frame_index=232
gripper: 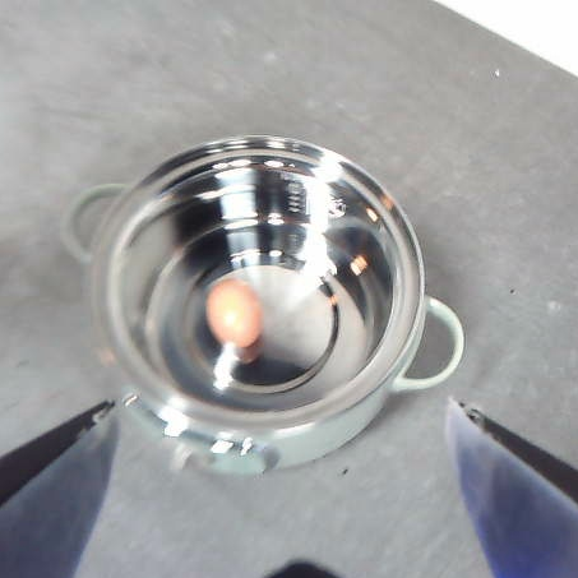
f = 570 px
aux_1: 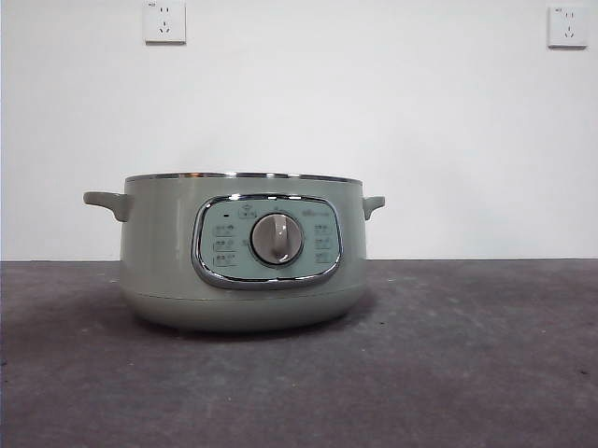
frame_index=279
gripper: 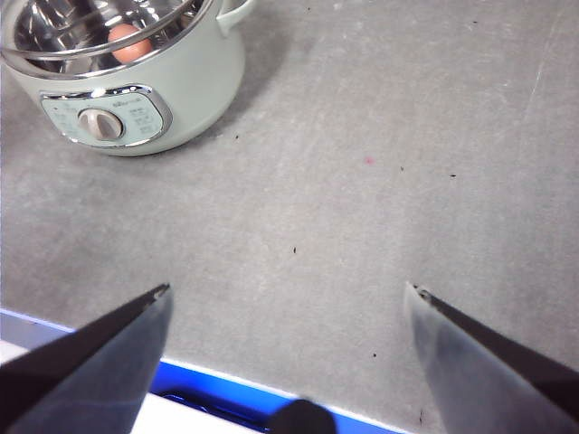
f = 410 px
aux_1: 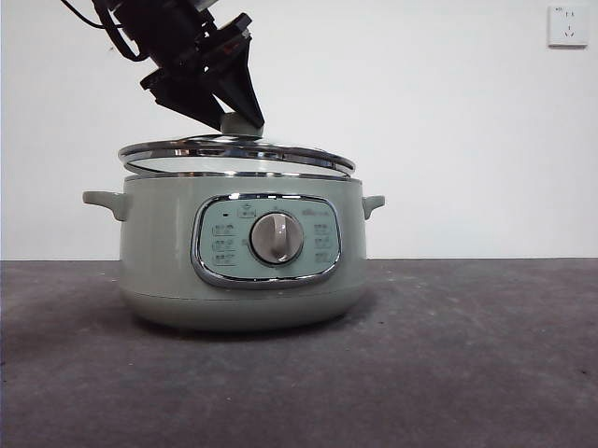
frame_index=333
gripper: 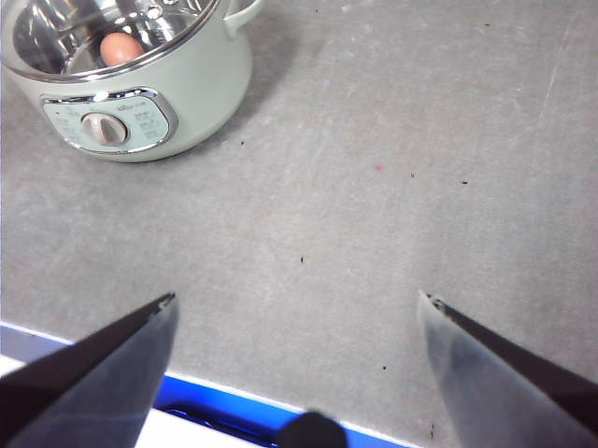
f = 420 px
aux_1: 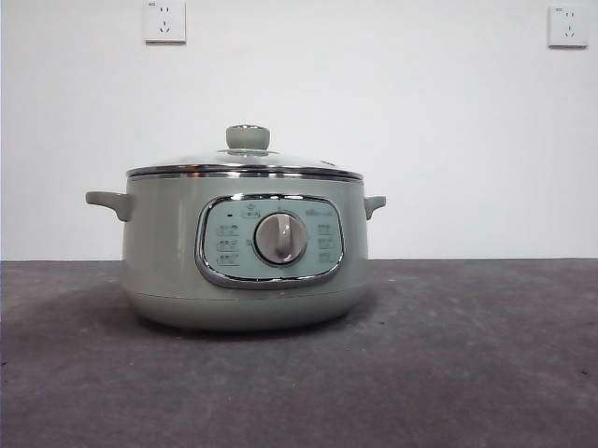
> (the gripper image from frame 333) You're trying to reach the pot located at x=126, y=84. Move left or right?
Left, judging by the image.
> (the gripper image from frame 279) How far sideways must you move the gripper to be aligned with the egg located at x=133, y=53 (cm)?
14.3 centimetres left.
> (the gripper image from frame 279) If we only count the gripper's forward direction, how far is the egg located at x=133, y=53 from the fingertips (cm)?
27.4 centimetres.
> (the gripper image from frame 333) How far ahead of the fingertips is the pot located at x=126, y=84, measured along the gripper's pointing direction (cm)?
27.0 centimetres forward.
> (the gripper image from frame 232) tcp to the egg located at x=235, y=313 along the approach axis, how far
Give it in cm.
That'd be 29.4 centimetres.
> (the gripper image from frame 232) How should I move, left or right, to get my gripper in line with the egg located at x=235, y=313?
My answer: left.
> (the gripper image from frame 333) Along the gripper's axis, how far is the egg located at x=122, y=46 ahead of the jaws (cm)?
Around 37.5 centimetres to go.
